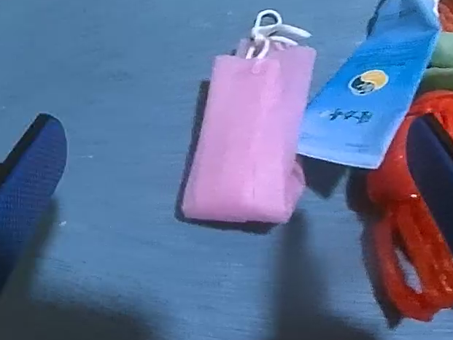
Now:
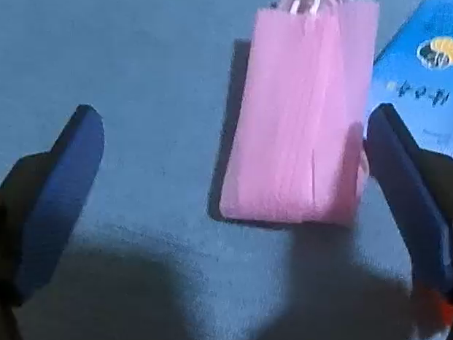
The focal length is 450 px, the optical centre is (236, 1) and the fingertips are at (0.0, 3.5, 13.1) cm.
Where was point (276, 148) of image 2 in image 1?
[226, 164]
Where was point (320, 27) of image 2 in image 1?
[265, 69]
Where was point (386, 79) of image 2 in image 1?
[322, 107]
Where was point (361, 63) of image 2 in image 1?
[297, 96]
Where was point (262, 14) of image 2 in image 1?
[219, 60]
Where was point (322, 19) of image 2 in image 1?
[267, 62]
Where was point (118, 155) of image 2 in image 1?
[91, 168]
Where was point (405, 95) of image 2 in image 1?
[336, 119]
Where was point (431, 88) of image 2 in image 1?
[358, 111]
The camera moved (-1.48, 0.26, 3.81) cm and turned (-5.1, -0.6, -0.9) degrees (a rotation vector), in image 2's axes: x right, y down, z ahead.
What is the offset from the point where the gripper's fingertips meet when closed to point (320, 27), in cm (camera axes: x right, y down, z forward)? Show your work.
Same point in image 1: (265, 69)
Lens distortion: small
Without the rotation = (265, 69) rotated by (5.1, 0.6, 0.9) degrees = (269, 29)
Parallax in x = 269 - 320 = -51 px
Pixels from centre = 269 - 236 = 33 px
Depth = (focal length · move right - pixels from centre · move ahead) / parallax = (450 · (-1.48) - 33 · 3.81) / (-51) = (-666 - 125.73) / (-51) = -791.73 / (-51) = 15.5 cm
Right of the camera = (x - centre x) · depth / focal length = (320 - 236) · 15.5 / 450 = 2.9 cm
Down from the camera = (y - centre y) · depth / focal length = (27 - 1) · 15.5 / 450 = 0.9 cm
Offset = (right, down, depth) - fingertips = (2.9, 0.9, 15.5) - (0.0, 3.5, 13.1) = (2.9, -2.6, 2.4) cm
If I closed now, would that point be between the fingertips? no
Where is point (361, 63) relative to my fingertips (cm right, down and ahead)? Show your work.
Same point in image 1: (297, 96)
Lens distortion: small
Without the rotation = (297, 96) rotated by (5.1, 0.6, 0.9) degrees = (300, 56)
Parallax in x = 300 - 361 = -61 px
Pixels from centre = 300 - 236 = 64 px
Depth = (focal length · move right - pixels from centre · move ahead) / parallax = (450 · (-1.48) - 64 · 3.81) / (-61) = (-666 - 243.84) / (-61) = -909.84 / (-61) = 14.9 cm
Right of the camera ≈ 4.3 cm
Down from the camera ≈ 2.1 cm
Offset = (right, down, depth) - fingertips = (4.3, 2.1, 14.9) - (0.0, 3.5, 13.1) = (4.3, -1.4, 1.8) cm
If I closed now, would that point be between the fingertips? no
